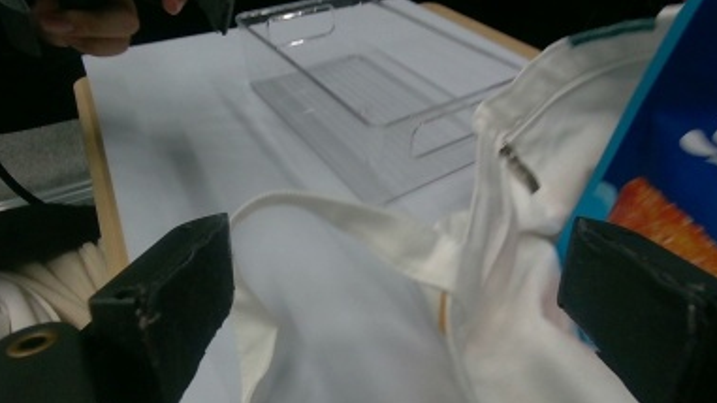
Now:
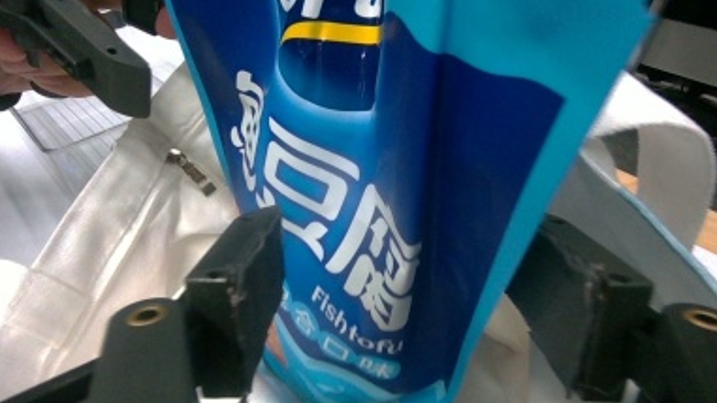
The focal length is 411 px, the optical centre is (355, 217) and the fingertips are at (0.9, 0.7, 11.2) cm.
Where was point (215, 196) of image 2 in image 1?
[538, 194]
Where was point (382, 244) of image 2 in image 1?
out of view
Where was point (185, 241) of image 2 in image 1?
[517, 238]
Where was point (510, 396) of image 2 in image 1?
out of view
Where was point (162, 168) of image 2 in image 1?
[498, 159]
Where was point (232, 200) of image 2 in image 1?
[555, 201]
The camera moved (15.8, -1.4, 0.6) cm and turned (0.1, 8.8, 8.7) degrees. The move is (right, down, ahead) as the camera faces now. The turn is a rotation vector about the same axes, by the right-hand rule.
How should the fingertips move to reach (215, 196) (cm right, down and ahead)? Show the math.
Same point in image 1: (538, 194)
Lens distortion: small
With the camera's turn undone = (538, 194) rotated by (-0.1, -8.8, -8.7) degrees = (462, 175)
Disparity in x = 462 − 215 = 247 px
Pixels from centre = 462 − 355 = 107 px
Depth = (focal length × move right − pixels from centre × move ahead) / disparity = (411 × 15.8 − 107 × 0.6) / 247 = (6493.8 − 64.2) / 247 = 6429.6 / 247 = 26.0 cm
Right of the camera = (x − centre x) × depth / focal length = (215 − 355) × 26.0 / 411 = -8.9 cm
Down from the camera = (y − centre y) × depth / focal length = (196 − 217) × 26.0 / 411 = -1.3 cm
Offset = (right, down, depth) − fingertips = (-8.9, -1.3, 26.0) − (0.9, 0.7, 11.2) = (-9.8, -2.0, 14.8) cm
Between the fingers? no
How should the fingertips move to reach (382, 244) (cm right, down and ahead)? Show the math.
Same point in image 1: out of view, so can't triangulate
Depth ≈ 11.7 cm
Right of the camera = (x − centre x) × depth / focal length = (382 − 355) × 11.7 / 411 = 0.8 cm
Down from the camera = (y − centre y) × depth / focal length = (244 − 217) × 11.7 / 411 = 0.8 cm
Offset = (right, down, depth) − fingertips = (0.8, 0.8, 11.7) − (0.9, 0.7, 11.2) = (-0.1, 0.1, 0.5) cm
Between the fingers? yes
